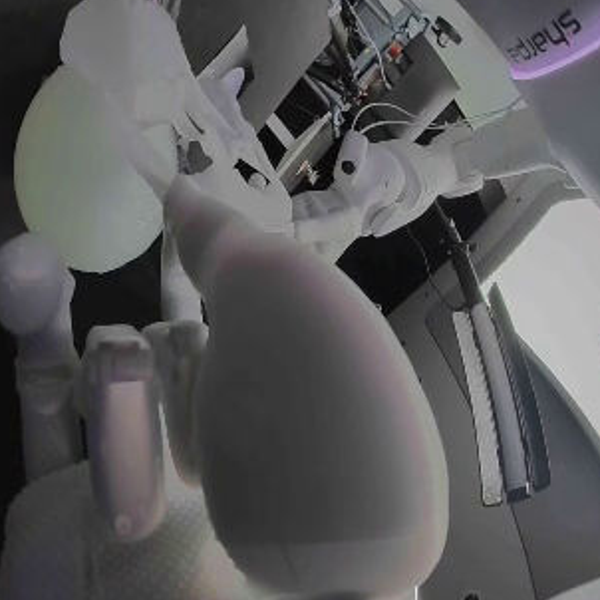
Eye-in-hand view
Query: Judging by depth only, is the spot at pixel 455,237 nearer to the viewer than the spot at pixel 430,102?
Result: Yes
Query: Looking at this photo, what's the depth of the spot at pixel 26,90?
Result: Looks like 12.1 cm.
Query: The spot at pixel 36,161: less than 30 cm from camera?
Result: Yes
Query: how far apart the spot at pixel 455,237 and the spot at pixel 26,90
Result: Around 88.5 cm, point to point.
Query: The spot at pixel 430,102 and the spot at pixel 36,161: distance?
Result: Just about 169.5 cm.
